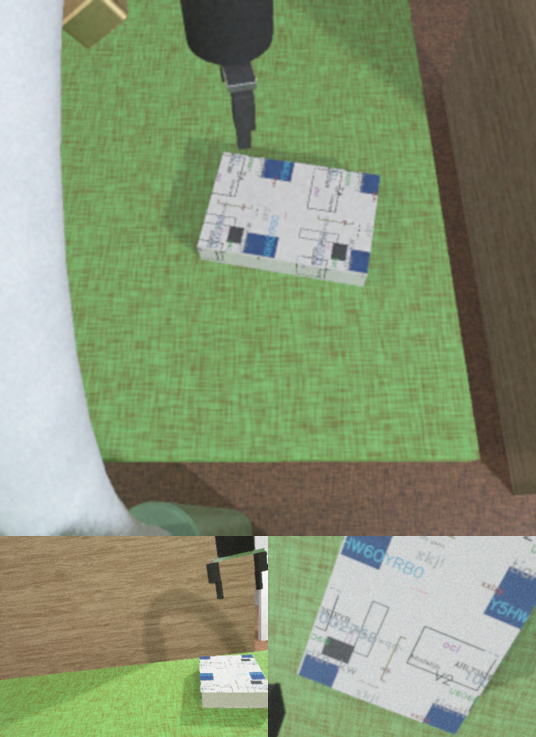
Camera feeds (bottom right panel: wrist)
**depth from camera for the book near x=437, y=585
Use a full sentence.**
As far as I can tell, the book near x=437, y=585 is 0.285 m from the camera.

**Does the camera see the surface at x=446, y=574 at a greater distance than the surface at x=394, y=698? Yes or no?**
no

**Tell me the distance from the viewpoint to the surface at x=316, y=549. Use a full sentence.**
The range from the camera to the surface at x=316, y=549 is 0.315 m.

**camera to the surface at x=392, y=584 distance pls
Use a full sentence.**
Relative to the camera, the surface at x=392, y=584 sits at a depth of 0.287 m.

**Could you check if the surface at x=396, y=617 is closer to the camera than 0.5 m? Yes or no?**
yes

